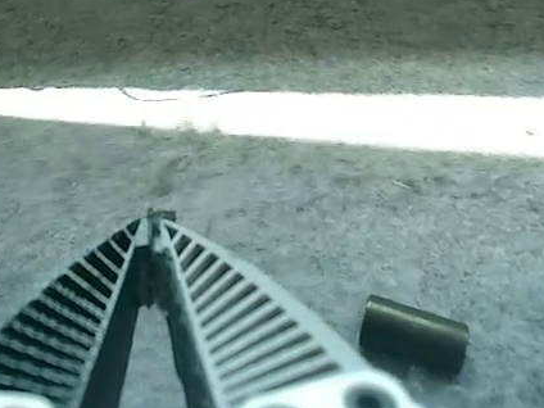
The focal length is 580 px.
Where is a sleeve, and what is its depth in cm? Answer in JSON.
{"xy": [415, 332], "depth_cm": 20.1}
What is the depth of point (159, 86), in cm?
35.0
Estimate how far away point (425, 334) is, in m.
0.20
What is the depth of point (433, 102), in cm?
31.7
